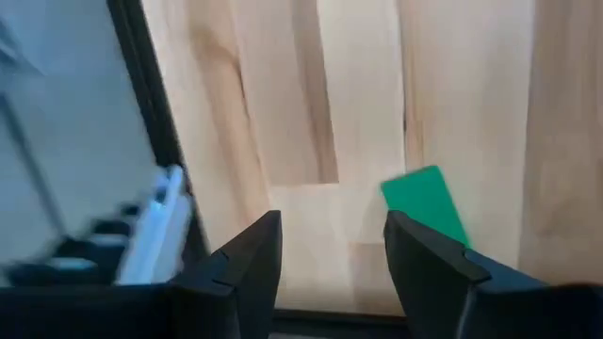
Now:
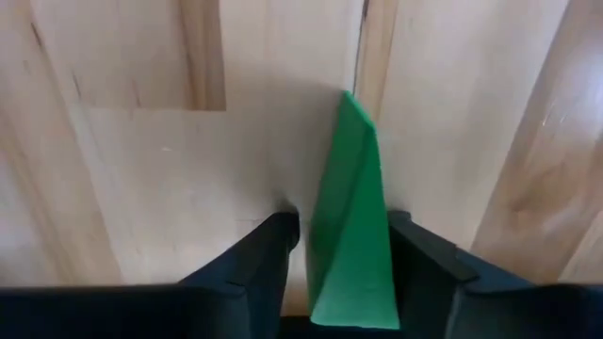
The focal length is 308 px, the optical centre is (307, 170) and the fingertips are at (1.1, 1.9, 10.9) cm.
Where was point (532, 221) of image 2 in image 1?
[559, 243]
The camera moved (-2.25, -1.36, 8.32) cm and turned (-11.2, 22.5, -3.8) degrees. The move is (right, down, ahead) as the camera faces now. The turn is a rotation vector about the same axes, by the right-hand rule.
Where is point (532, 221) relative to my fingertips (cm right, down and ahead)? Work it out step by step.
Same point in image 1: (559, 243)
Lens distortion: small
Without the rotation = (559, 243) rotated by (11.2, -22.5, 3.8) degrees = (394, 183)
Parallax in x = 394 - 532 = -138 px
Pixels from centre = 394 - 307 = 87 px
Depth = (focal length · move right - pixels from centre · move ahead) / parallax = (308 · (-2.25) - 87 · 8.32) / (-138) = (-693 - 723.84) / (-138) = -1416.84 / (-138) = 10.3 cm
Right of the camera = (x - centre x) · depth / focal length = (532 - 307) · 10.3 / 308 = 7.5 cm
Down from the camera = (y - centre y) · depth / focal length = (221 - 170) · 10.3 / 308 = 1.7 cm
From the fingertips = (right, down, depth) - fingertips = (7.5, 1.7, 10.3) - (1.1, 1.9, 10.9) = (6.4, -0.2, -0.6) cm
Between the fingers? no
